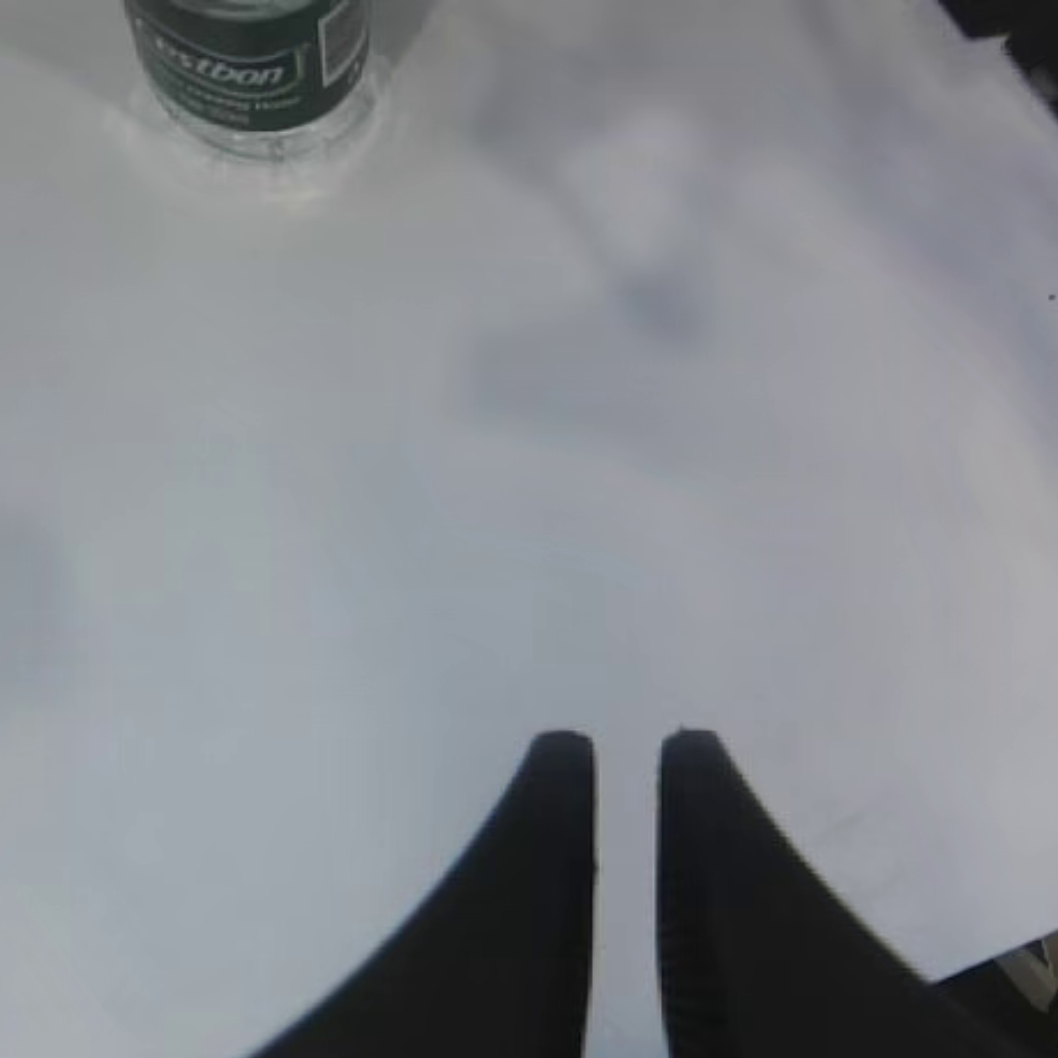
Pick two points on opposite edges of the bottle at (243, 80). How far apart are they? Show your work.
Real span ≈ 5.1 cm
Endpoints: (150, 80), (360, 80)
Span in the image = 360 - 150 = 210 px
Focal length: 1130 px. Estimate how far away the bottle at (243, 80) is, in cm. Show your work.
Depth = focal length · real span / span in the image = 1130 · 5.1 / 210 = 27.4 cm
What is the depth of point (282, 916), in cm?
29.6
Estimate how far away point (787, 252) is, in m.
0.350
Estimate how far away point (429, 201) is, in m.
0.329
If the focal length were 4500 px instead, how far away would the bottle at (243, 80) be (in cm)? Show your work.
Depth = focal length · real span / span in the image = 4500 · 5.1 / 210 = 109.3 cm
